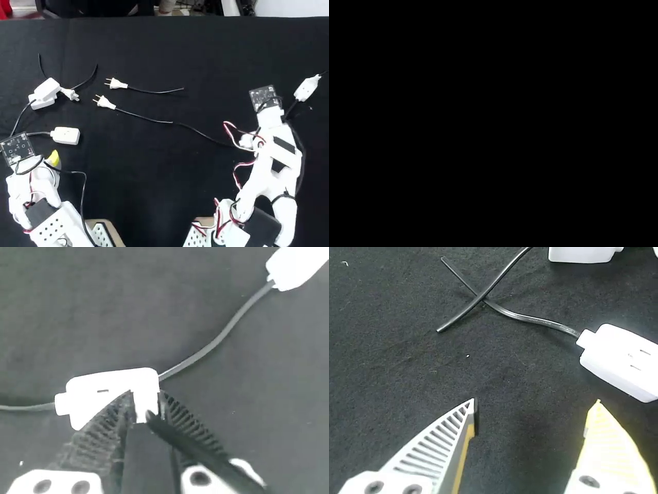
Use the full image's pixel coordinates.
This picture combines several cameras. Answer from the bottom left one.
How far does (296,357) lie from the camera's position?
0.20 meters

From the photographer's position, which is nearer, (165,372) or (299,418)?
(165,372)

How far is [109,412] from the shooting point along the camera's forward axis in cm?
11.2

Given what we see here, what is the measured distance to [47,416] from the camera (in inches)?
5.24

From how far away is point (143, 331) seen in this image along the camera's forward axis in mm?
152

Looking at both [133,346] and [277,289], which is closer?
[133,346]

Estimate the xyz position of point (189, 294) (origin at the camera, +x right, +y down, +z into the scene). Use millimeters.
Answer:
(14, -54, 164)

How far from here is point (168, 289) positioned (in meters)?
0.16

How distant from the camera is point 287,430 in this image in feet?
0.67

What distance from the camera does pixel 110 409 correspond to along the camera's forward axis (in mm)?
114

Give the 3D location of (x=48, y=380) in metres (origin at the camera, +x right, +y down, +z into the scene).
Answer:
(-0.069, 0.006, 0.133)

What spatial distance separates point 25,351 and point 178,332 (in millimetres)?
93

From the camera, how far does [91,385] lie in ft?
0.42

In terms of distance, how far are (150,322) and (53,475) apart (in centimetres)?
10.6

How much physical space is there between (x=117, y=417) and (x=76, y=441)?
0.02 metres

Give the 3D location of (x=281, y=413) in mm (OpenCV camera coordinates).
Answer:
(97, 37, 202)

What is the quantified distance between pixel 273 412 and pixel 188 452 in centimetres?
13.7

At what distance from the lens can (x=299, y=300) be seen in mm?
200

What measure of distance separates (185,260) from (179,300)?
0.092 feet

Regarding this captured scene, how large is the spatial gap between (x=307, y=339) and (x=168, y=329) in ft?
0.42

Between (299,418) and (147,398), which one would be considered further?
(299,418)
